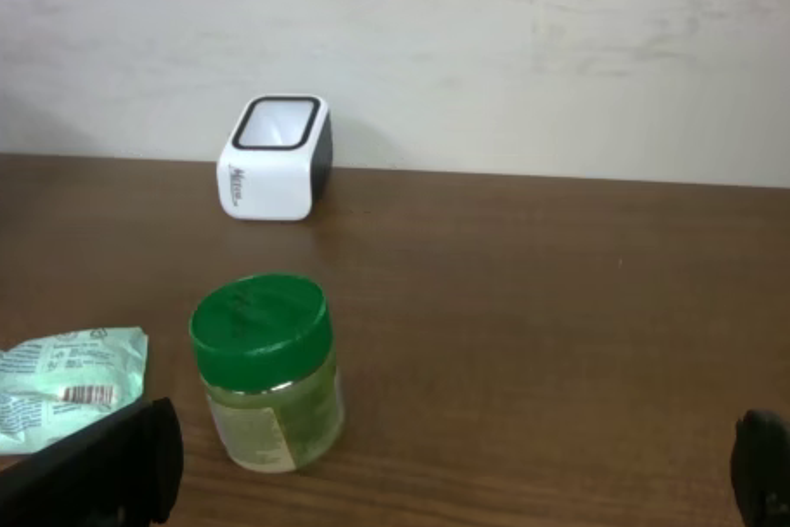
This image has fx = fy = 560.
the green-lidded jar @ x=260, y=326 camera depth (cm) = 26
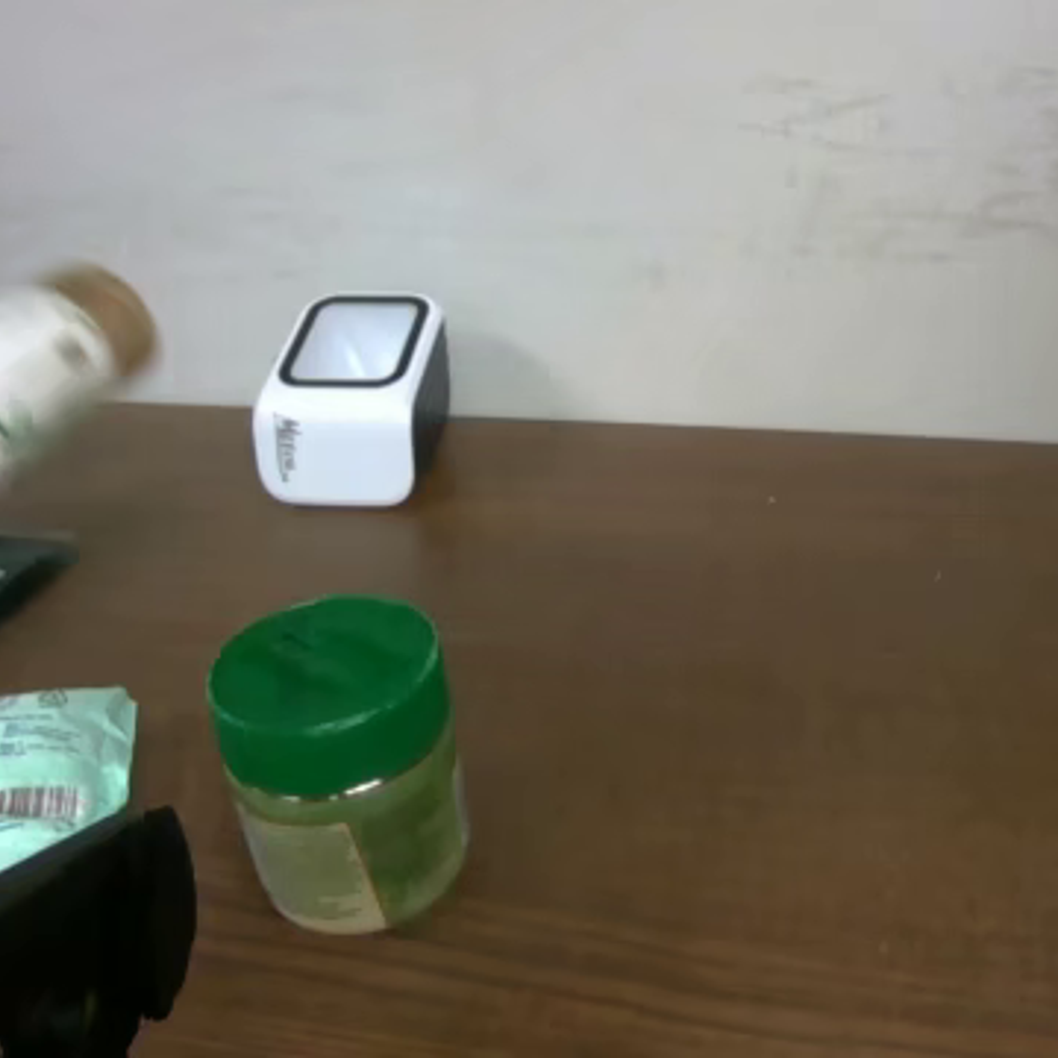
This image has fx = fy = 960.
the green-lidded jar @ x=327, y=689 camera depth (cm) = 26
